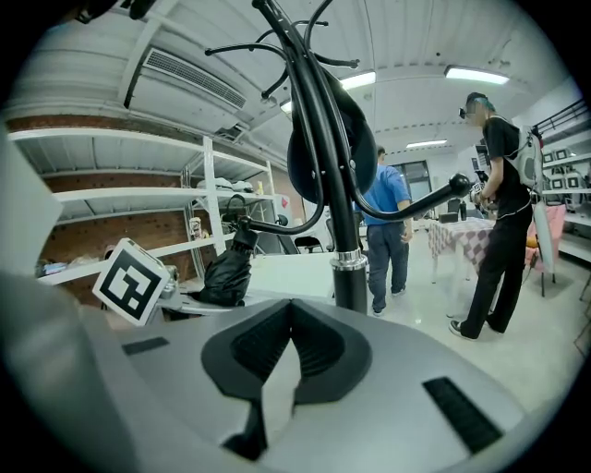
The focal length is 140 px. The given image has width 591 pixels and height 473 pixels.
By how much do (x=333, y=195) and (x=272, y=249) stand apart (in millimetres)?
2065

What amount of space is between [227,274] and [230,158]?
1592 millimetres

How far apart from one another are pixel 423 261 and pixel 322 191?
289.2cm

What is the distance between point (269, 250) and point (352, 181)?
2141mm

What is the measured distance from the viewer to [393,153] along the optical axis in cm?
385.9

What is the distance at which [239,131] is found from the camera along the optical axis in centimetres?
183.8

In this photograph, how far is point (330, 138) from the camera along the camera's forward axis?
164 millimetres

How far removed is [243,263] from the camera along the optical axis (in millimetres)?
203

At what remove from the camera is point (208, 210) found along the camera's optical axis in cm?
112.4

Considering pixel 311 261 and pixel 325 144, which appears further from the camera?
pixel 311 261

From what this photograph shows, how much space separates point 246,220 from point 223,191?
129.2 centimetres

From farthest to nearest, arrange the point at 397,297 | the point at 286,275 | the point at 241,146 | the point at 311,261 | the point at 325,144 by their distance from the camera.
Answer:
1. the point at 241,146
2. the point at 397,297
3. the point at 311,261
4. the point at 286,275
5. the point at 325,144

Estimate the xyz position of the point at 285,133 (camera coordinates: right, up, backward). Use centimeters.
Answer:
(-18.9, 208.7, -258.1)

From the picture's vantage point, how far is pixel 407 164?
3802 mm

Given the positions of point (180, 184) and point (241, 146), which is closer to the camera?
point (180, 184)

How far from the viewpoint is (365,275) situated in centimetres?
17.6

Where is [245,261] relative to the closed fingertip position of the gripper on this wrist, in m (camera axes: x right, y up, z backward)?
(-0.070, 0.007, -0.101)

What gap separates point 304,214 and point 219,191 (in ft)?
10.977

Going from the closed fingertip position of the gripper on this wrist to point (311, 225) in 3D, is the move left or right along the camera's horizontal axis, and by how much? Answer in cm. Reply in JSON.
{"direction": "right", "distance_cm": 3.0}

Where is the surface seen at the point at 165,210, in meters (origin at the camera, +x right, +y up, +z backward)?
(-1.431, 0.247, -1.212)

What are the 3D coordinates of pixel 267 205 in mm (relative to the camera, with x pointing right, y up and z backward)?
(-402, 395, -2003)

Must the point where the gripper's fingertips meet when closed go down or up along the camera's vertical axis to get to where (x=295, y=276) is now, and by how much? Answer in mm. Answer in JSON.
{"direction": "down", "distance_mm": 182}

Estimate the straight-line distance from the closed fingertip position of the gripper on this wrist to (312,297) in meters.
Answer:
0.450

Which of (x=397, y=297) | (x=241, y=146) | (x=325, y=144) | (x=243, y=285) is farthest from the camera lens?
(x=241, y=146)

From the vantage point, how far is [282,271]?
84.0 centimetres

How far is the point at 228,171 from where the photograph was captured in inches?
66.06

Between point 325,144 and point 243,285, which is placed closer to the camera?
point 325,144
